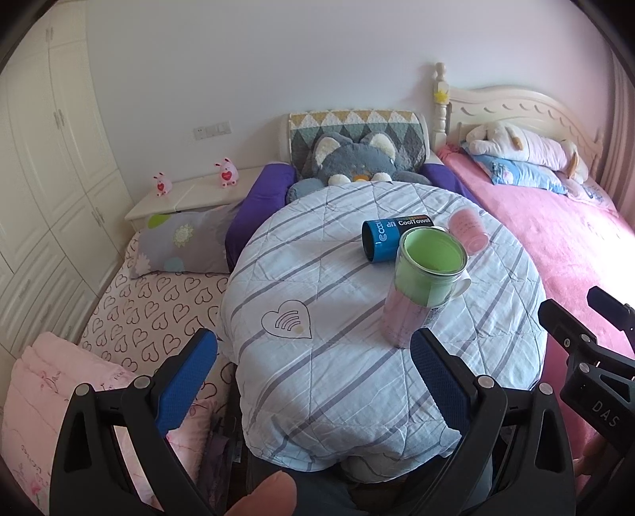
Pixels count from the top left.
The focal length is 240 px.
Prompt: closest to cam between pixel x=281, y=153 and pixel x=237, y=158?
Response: pixel x=281, y=153

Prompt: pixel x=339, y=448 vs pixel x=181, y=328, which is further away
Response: pixel x=181, y=328

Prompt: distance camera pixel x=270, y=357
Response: 28.0 centimeters

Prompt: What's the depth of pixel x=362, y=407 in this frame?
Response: 22.4 centimeters

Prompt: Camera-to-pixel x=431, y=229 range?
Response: 22.4 centimeters

